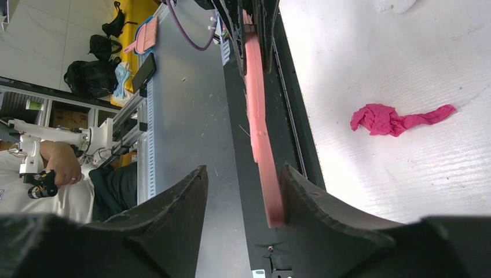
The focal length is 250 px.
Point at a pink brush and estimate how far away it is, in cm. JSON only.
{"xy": [145, 40], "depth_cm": 86.4}
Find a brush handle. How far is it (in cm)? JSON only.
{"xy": [128, 49], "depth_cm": 92.7}
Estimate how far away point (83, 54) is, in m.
2.513
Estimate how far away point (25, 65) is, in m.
2.199
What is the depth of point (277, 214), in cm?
12.8
